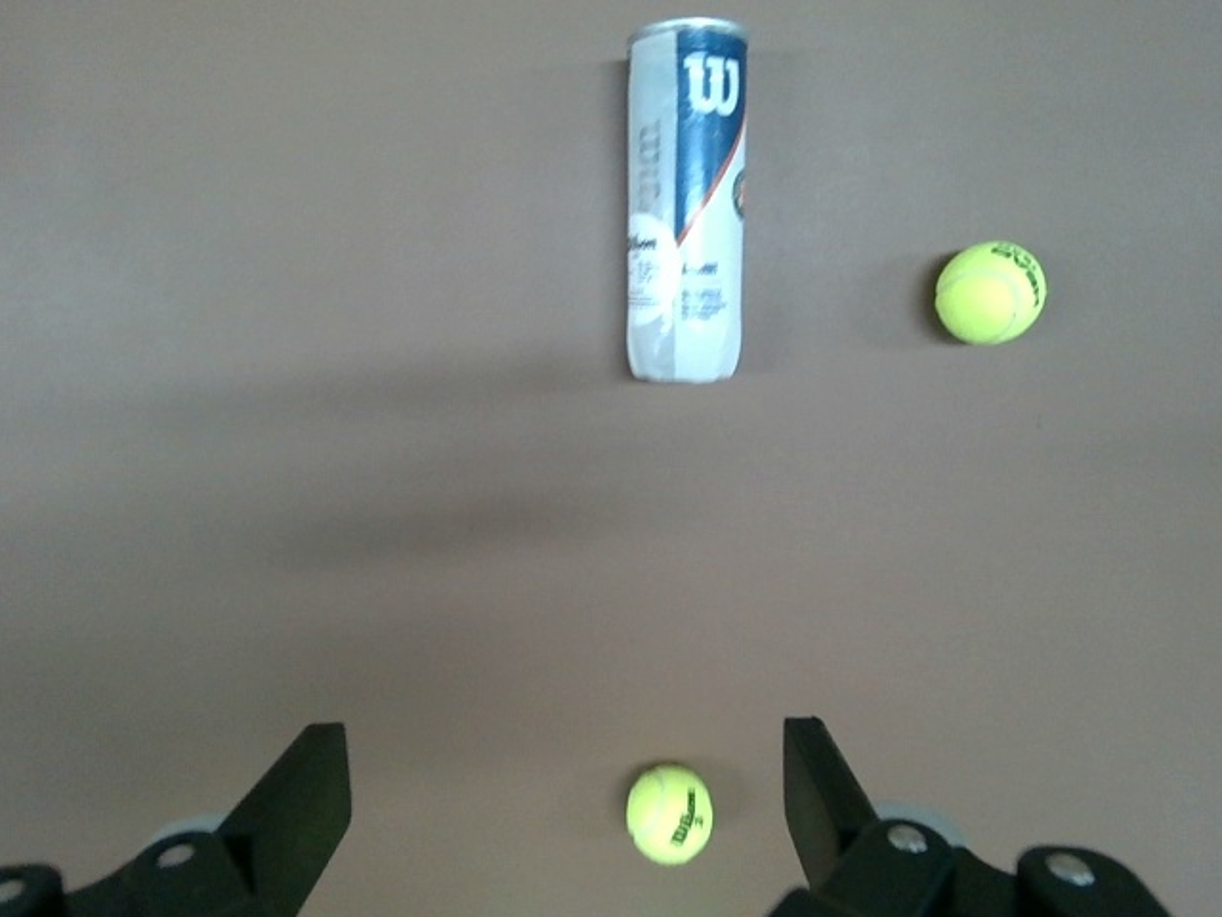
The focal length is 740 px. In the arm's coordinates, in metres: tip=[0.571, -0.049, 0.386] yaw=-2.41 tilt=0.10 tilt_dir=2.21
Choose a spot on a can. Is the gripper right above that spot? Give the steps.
Can: at (684, 62)
Where the gripper would land: (599, 429)
Error right in the picture ≈ 0.055 m
Error up in the picture ≈ 0.227 m
Picture right, in the arm's axes = (cos(yaw), sin(yaw)) = (cos(-2.41), sin(-2.41)) = (-0.744, -0.668)
Picture up, in the arm's axes = (-sin(yaw), cos(yaw)) = (0.668, -0.744)
Move = error right × picture right + error up × picture up = 0.055 × (-0.744, -0.668) + 0.227 × (0.668, -0.744) = (0.111, -0.206) m
Goal = tip + move = (0.571, -0.049) + (0.111, -0.206) = (0.682, -0.255) m
Distance to move = √(0.111² + (-0.206)²) = 0.234 m
Lined up (within 0.02 m)? 0.234 ≥ 0.02, so no
